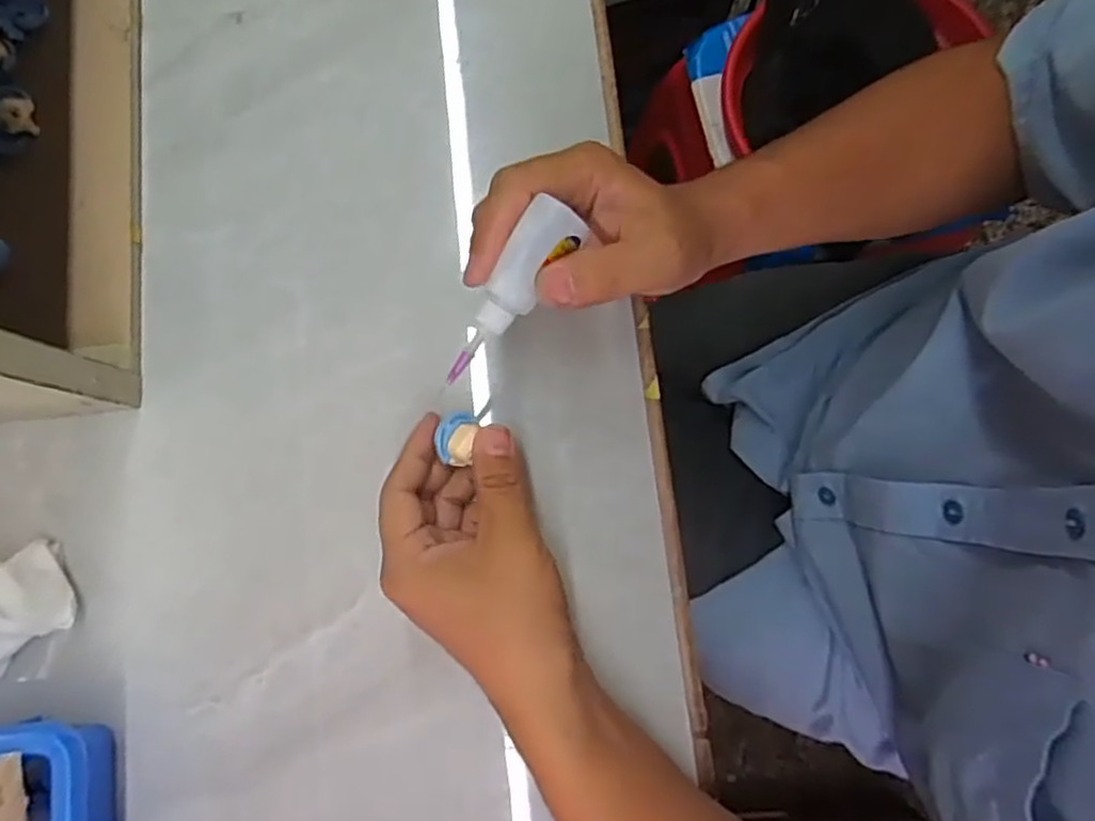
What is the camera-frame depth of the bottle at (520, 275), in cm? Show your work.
Edge pixels: (573, 210), (446, 379)
True size parallel to the image plane ≈ 9.4 cm
Size in the image = √((573 - 446)² + (379 - 210)²) = 211 px
Focal length ≈ 750 px
Depth = focal length × true size / size in the image = 750 × 9.4 / 211 = 33.4 cm
